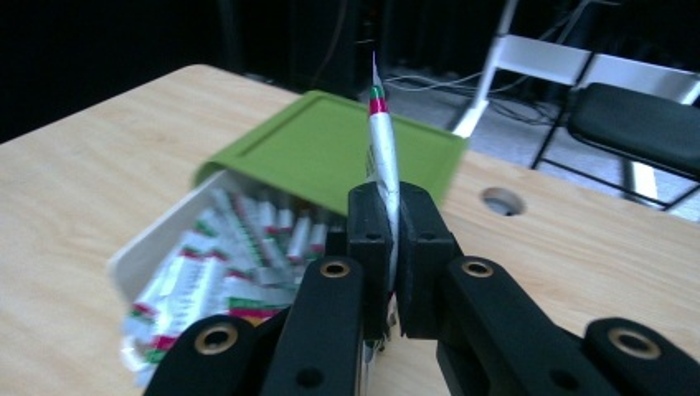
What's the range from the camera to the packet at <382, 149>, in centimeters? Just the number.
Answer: 10.1
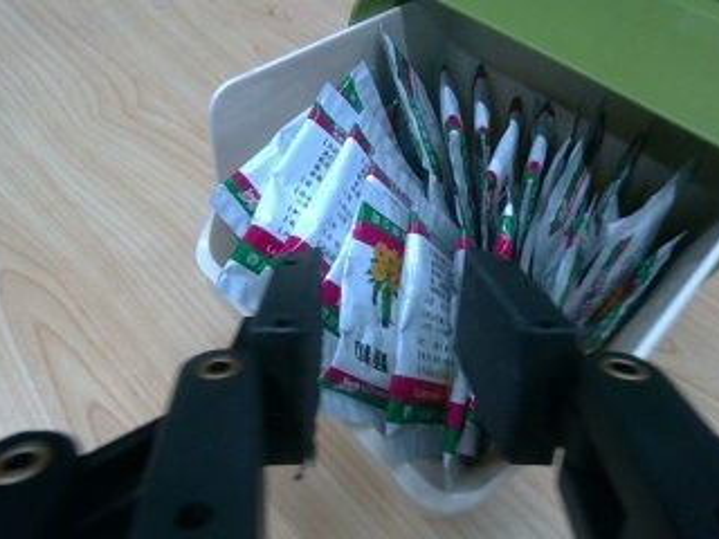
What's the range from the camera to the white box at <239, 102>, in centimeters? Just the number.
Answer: 15.8
